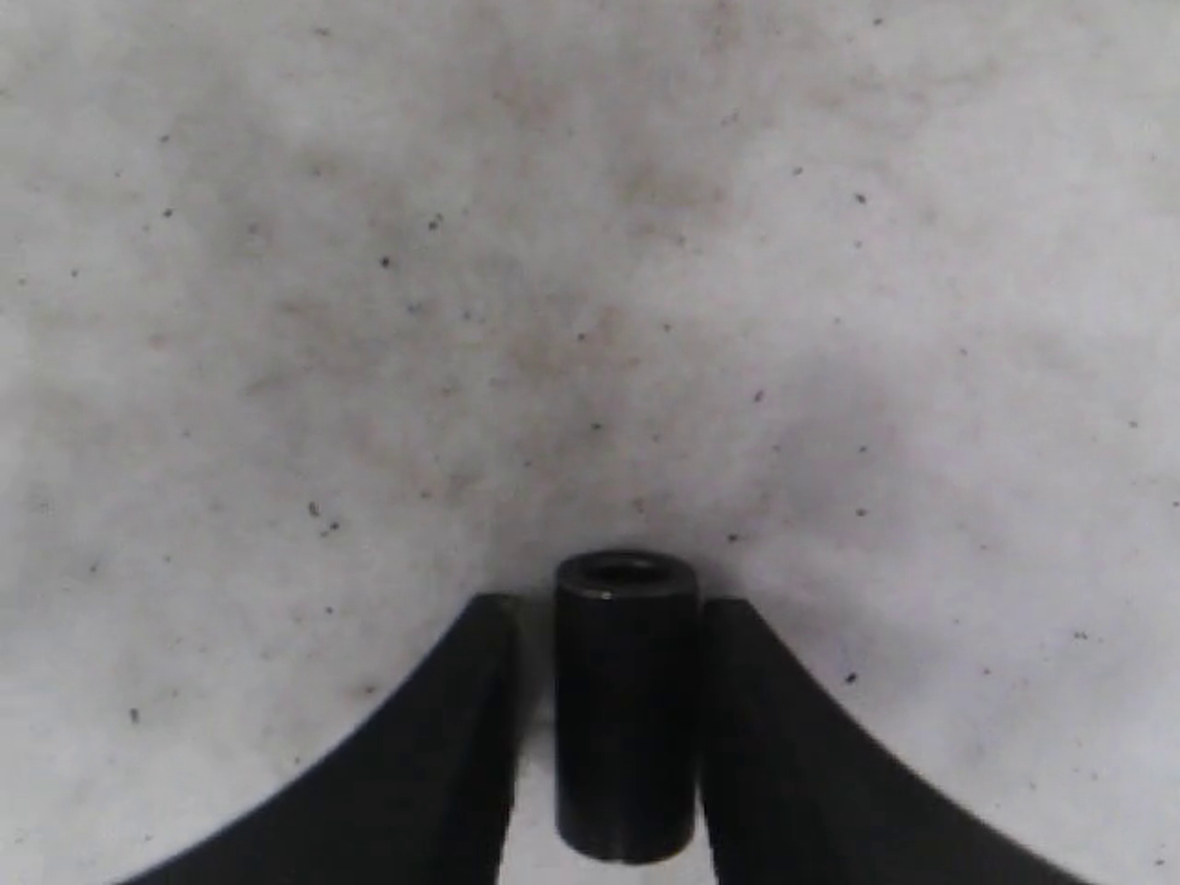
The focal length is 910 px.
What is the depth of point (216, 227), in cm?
10.9
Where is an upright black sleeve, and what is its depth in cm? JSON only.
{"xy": [625, 740], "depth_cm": 10.5}
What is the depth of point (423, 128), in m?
0.109
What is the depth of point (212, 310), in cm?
11.1
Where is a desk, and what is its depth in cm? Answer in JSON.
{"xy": [590, 222], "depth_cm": 11.1}
